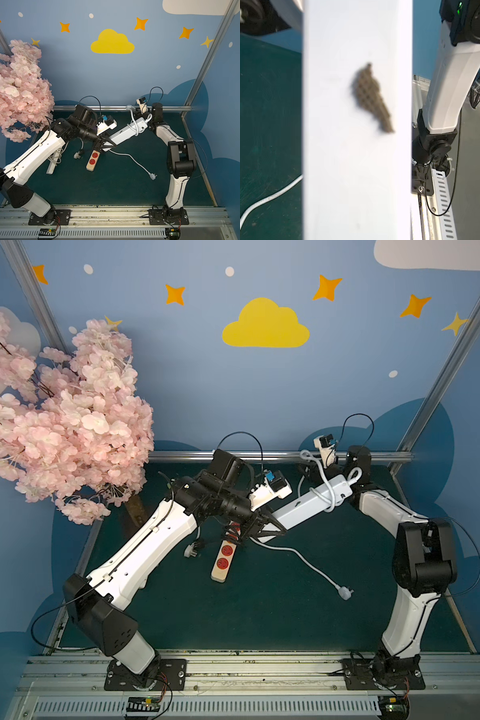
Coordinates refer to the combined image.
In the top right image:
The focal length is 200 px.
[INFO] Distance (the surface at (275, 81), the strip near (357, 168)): 52.0 centimetres
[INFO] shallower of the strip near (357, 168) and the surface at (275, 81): The strip near (357, 168)
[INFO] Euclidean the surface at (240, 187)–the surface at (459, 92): 40.7 centimetres
